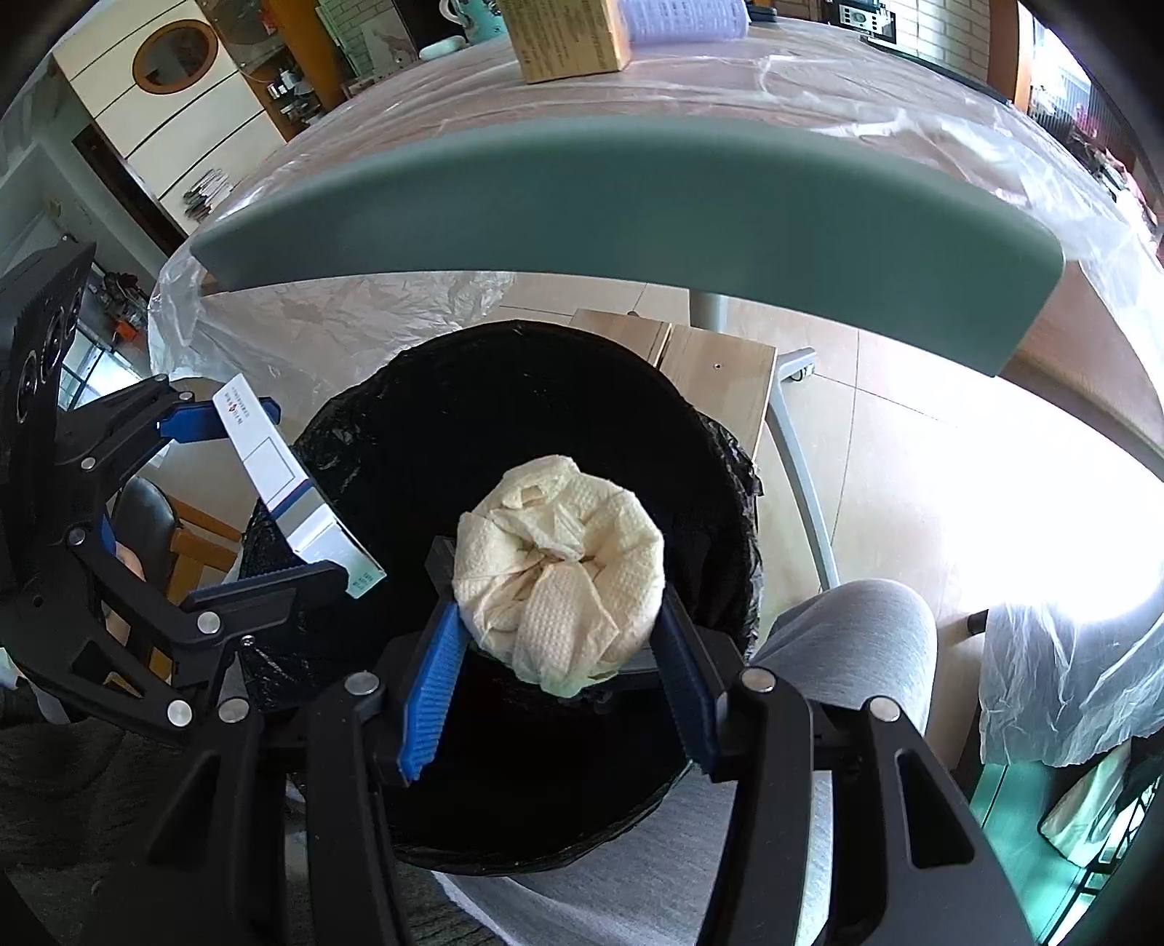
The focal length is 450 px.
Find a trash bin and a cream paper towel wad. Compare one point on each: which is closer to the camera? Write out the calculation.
Trash bin: at (430, 468), depth ≈ 26.7 cm
Cream paper towel wad: at (559, 557), depth ≈ 10.8 cm
Depths: 10.8 < 26.7
Closer: cream paper towel wad
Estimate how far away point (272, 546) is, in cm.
19.5
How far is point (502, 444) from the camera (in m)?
0.262
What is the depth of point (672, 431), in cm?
17.2
